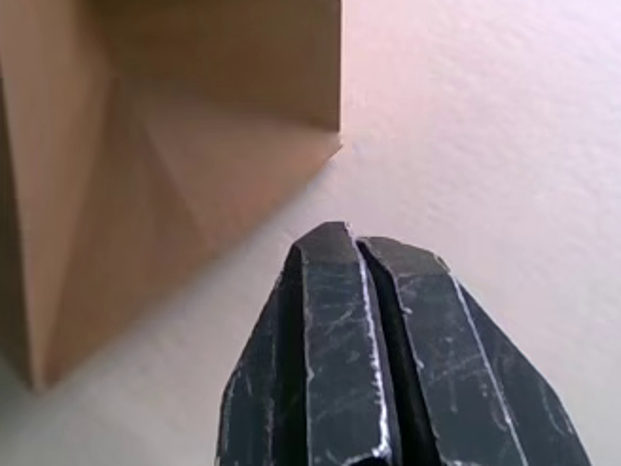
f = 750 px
How far does the camera sit from the point at (570,105), in cm? Answer: 21.9 cm
what depth is the point at (373,150) at
I need it in cm. Answer: 20.5 cm
Which is the more distant of the point at (368,279) and the point at (231,148)? Answer: The point at (231,148)
Does the camera see the point at (479,326) from a shorter distance than the point at (432,228)? Answer: Yes
Compute the depth of the point at (345,250) in camera coordinates. I need it in cm. Answer: 8.3 cm
